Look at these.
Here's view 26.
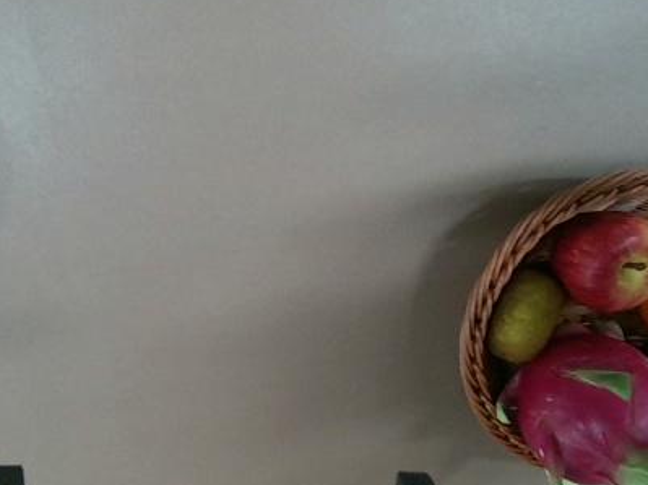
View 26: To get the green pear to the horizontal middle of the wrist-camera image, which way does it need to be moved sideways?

Left.

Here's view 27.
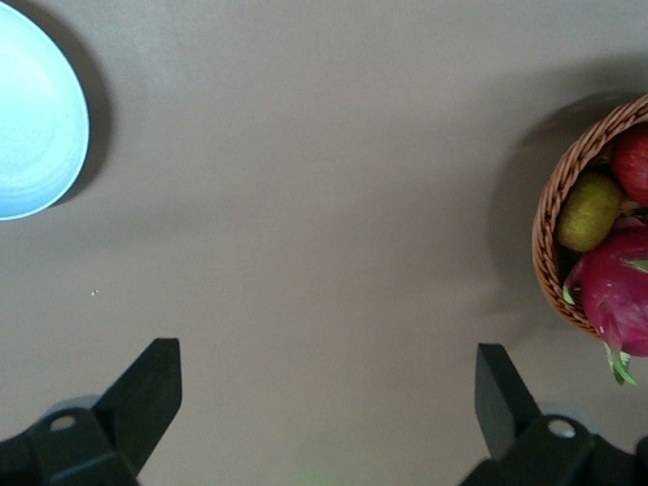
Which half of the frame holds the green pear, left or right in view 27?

Right.

